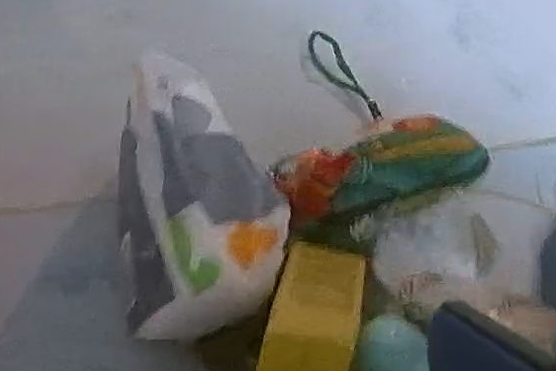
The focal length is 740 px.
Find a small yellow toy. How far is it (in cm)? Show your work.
Location: (317, 310)
Endpoints: (270, 313), (358, 334)
Apparent size = sqrt((358 - 270)^2 + (334 - 313)^2) = 90 px
Physical size: about 3.1 cm
Depth = focal length * physical size / apparent size = 740 * 3.1 / 90 = 25.5 cm
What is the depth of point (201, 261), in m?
0.249
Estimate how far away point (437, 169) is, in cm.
31.8
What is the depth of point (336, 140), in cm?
39.1
